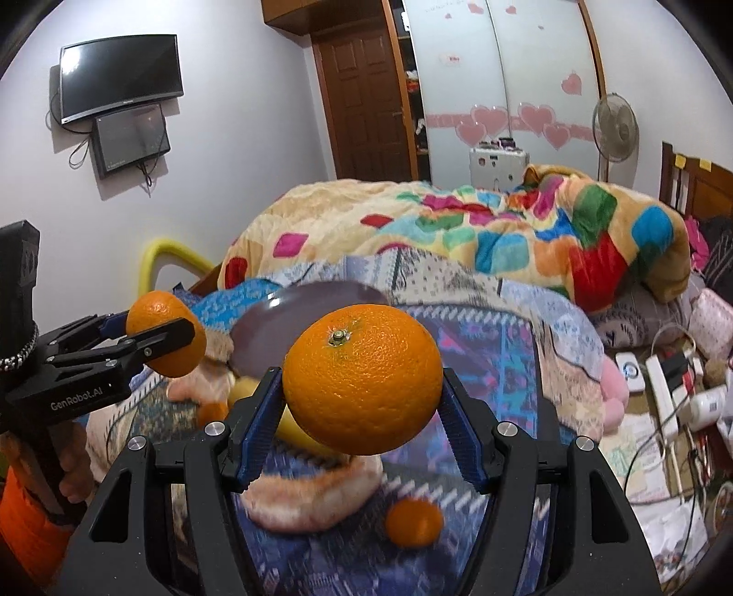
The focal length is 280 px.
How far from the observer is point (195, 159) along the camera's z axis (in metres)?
1.256

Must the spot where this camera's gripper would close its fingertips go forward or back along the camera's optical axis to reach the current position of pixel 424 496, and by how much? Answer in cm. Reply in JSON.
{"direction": "forward", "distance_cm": 2.4}

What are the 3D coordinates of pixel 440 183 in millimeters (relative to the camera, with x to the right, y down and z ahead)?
(599, -889, 1890)

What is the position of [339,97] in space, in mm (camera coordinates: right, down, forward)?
(-186, -2003, 2220)

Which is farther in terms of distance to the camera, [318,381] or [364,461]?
[364,461]

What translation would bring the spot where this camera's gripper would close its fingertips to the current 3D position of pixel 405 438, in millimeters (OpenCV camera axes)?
(15, 10, -39)

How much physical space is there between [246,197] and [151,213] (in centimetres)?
74.4

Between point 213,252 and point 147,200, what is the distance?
0.540m

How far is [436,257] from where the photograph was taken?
503 mm

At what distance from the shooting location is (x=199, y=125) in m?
1.209

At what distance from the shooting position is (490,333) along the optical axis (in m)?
0.275

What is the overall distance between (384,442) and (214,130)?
6.191 ft

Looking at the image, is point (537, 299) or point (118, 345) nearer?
point (118, 345)

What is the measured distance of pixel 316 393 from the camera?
0.089 meters

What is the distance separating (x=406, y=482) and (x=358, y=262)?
43.3 cm

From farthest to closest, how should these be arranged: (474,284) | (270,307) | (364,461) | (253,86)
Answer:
(253,86)
(474,284)
(270,307)
(364,461)

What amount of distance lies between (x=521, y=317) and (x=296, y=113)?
2.604 metres

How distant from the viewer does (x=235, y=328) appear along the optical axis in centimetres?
33.0

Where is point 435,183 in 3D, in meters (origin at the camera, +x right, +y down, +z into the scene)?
(0.571, -0.889, 1.904)

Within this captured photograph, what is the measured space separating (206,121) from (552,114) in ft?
7.358

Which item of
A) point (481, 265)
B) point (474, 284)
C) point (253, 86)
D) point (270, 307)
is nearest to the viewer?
point (270, 307)

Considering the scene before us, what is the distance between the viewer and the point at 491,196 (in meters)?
0.938

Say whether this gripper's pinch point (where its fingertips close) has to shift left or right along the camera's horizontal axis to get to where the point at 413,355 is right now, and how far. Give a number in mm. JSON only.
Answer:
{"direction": "right", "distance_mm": 18}

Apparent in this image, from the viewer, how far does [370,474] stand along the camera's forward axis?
0.159 m

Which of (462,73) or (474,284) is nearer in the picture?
(474,284)

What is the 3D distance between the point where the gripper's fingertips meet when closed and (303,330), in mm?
214

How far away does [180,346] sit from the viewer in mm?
153
